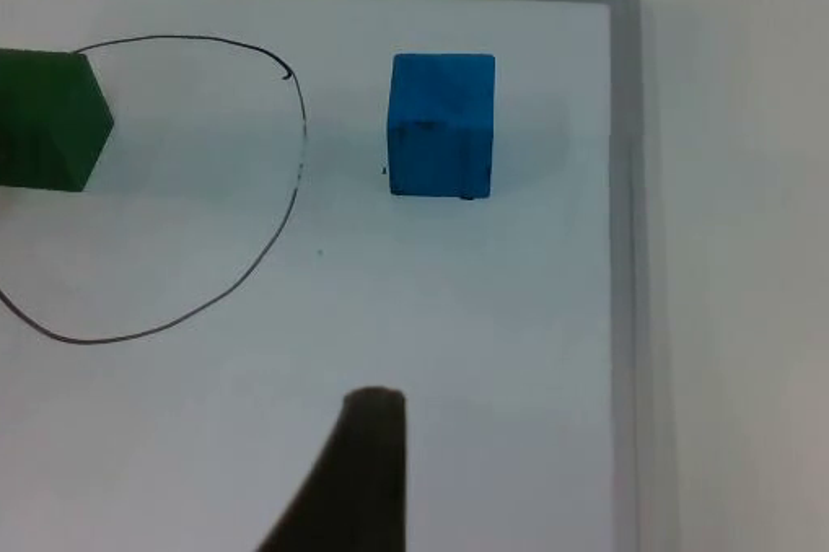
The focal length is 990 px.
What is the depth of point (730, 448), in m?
0.386
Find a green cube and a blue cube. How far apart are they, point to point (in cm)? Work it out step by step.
Green cube: at (35, 119), depth ≈ 45.8 cm
Blue cube: at (442, 122), depth ≈ 43.7 cm
Difference in the image plane ≈ 18.6 cm
Depth difference = 45.8 − 43.7 = 2.1 cm
Distance = √(difference in the image plane² + depth difference²) = √(18.6² + 2.1²) = 18.7 cm
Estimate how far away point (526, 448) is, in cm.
38.8
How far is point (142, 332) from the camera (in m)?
0.437
